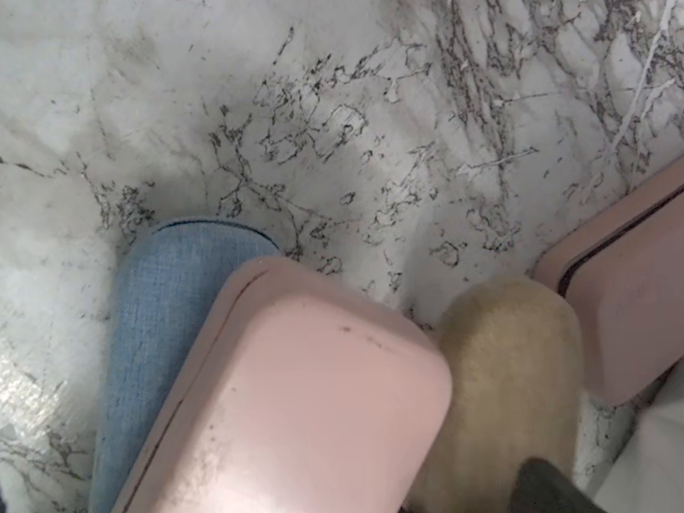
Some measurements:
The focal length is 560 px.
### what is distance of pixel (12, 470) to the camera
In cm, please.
18.5 cm

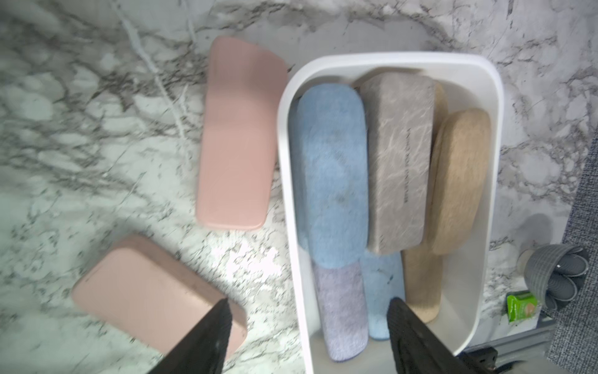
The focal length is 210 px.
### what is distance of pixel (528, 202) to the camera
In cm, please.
37.6 cm

